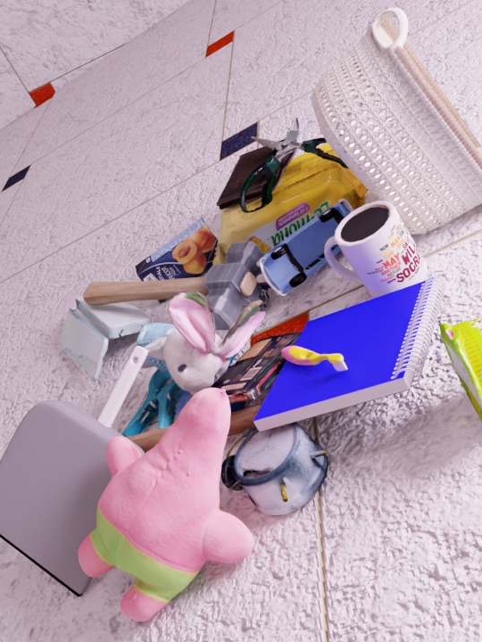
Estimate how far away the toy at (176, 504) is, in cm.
79.0
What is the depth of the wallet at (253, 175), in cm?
118.9
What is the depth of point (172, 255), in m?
1.216
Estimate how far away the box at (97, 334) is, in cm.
124.6
